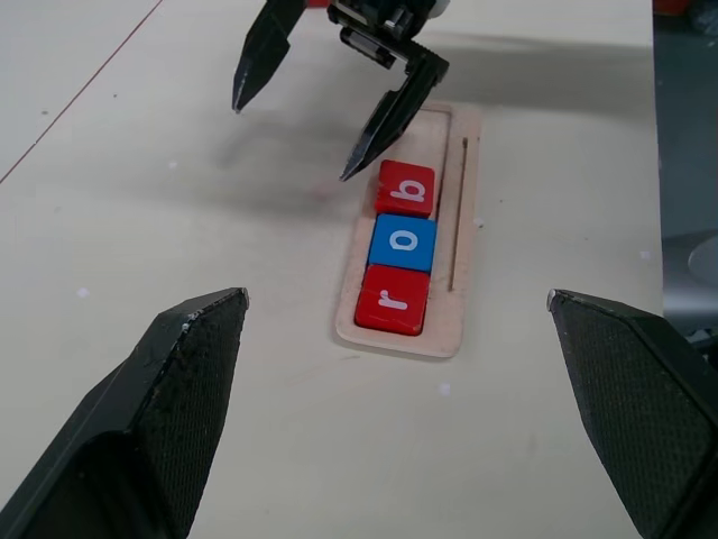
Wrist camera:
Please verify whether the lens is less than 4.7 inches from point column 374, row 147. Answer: no
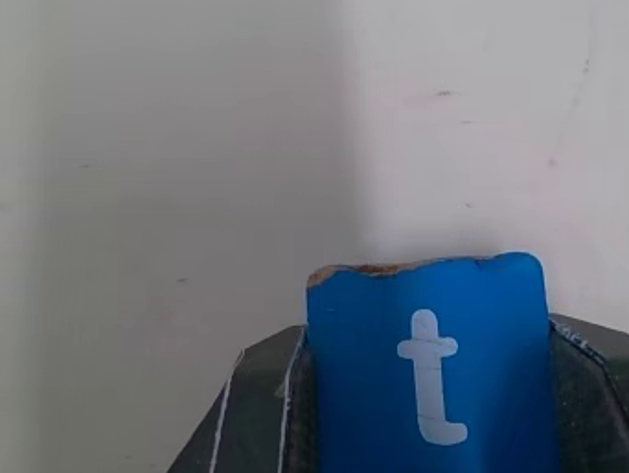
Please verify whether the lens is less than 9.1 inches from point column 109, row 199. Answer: yes
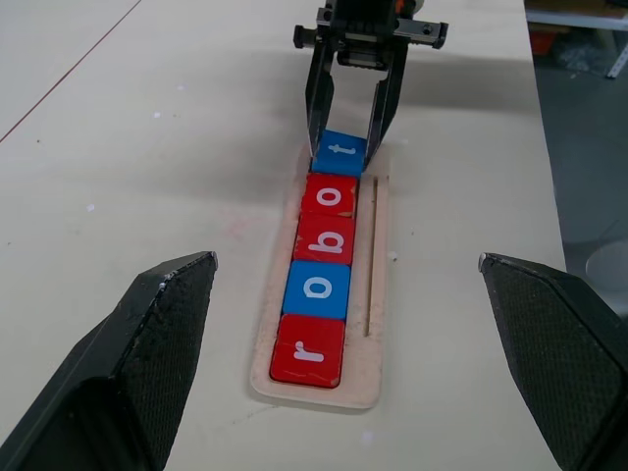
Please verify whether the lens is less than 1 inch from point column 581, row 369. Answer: no
